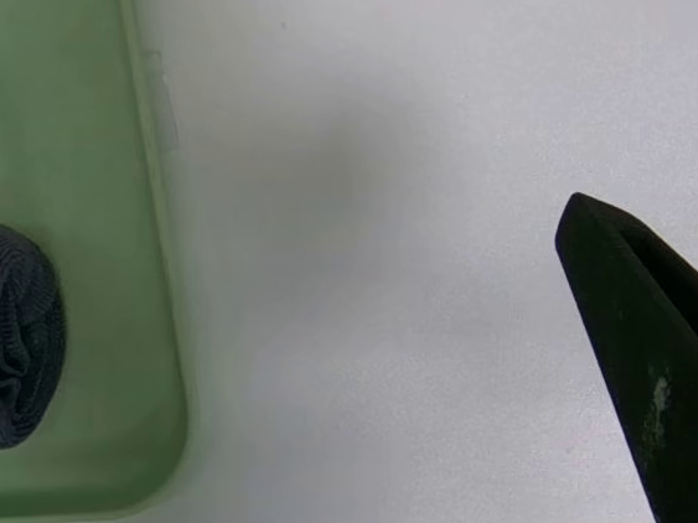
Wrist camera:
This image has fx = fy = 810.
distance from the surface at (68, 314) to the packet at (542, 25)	Not in view.
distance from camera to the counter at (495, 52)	23.8 centimeters.
